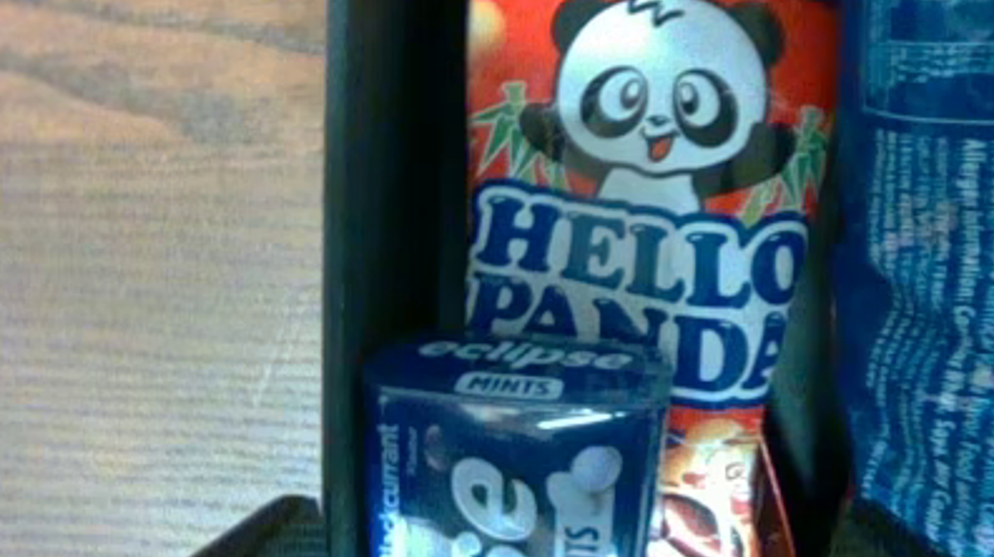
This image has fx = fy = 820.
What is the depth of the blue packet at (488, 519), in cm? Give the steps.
True size ~ 3.5 cm
Opposite edges: (371, 521), (647, 518)
Apparent size = sqrt((647 - 371)**2 + (521 - 518)**2) = 276 px
Distance from the camera = focal length * true size / apparent size = 820 * 3.5 / 276 = 10.4 cm
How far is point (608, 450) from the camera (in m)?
0.099
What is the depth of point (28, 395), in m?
0.176
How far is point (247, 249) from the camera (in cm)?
17.4
